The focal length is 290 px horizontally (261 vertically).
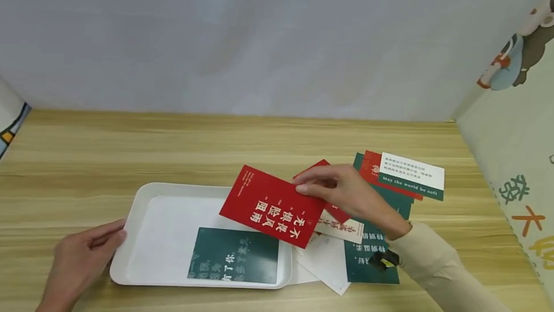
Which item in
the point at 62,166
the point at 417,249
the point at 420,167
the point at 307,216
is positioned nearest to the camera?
the point at 417,249

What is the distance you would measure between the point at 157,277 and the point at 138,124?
367 mm

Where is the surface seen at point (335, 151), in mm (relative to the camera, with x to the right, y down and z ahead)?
(134, -10, 657)

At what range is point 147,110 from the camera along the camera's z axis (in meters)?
0.680

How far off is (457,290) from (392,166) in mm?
342

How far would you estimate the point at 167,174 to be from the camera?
57.3 centimetres

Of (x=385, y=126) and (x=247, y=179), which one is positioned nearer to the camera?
(x=247, y=179)

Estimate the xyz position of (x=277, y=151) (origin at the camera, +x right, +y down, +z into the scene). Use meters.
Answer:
(0.001, -0.011, 0.641)

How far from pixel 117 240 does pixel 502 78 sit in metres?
0.819

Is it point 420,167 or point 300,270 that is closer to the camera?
point 300,270

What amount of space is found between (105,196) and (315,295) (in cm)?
41.4

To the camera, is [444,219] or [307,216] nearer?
[307,216]

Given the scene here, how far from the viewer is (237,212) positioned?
43.9cm

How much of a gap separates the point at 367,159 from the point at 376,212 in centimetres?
29.9

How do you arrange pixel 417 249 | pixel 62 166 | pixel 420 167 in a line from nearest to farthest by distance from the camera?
pixel 417 249, pixel 62 166, pixel 420 167

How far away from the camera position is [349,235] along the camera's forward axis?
1.726ft

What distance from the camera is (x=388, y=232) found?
360 mm

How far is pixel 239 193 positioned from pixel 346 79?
419 millimetres

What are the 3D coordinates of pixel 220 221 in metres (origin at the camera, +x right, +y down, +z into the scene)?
(-0.102, 0.133, 0.523)

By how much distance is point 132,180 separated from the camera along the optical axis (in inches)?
21.86

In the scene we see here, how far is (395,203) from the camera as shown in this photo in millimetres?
577

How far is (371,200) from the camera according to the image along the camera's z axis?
0.377 metres

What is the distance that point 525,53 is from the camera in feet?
1.865
